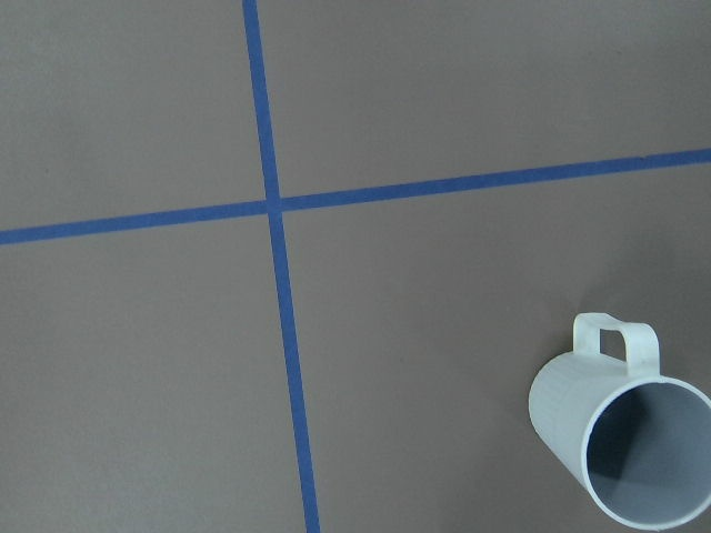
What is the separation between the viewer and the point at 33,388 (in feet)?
1.213

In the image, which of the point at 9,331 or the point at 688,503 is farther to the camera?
the point at 9,331

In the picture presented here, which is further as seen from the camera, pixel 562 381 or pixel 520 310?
pixel 520 310

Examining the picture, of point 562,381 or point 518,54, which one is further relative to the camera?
point 518,54

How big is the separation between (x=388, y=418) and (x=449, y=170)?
183 millimetres

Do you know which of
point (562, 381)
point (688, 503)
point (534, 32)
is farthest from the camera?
point (534, 32)

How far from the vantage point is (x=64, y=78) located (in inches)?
14.31

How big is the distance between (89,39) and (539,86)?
0.319 m

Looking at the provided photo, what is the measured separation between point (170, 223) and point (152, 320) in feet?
0.230

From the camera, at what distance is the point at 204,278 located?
36.8cm

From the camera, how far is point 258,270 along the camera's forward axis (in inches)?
14.51

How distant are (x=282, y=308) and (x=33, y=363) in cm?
18.3

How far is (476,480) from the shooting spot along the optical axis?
1.227ft

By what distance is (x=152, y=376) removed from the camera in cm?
37.0

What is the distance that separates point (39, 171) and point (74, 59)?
0.083 m

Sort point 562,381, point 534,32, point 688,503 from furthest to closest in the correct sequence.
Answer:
point 534,32 > point 562,381 > point 688,503

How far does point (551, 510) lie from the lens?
37.5cm

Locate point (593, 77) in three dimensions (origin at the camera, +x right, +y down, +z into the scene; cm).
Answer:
(16.9, -13.7, 36.6)

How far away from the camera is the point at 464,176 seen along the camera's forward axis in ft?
1.207

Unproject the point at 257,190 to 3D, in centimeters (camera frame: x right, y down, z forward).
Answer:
(-7.0, -5.6, 36.7)

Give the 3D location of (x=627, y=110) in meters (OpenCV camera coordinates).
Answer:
(0.193, -0.113, 0.367)

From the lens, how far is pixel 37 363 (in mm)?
369

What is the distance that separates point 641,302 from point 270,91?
305mm
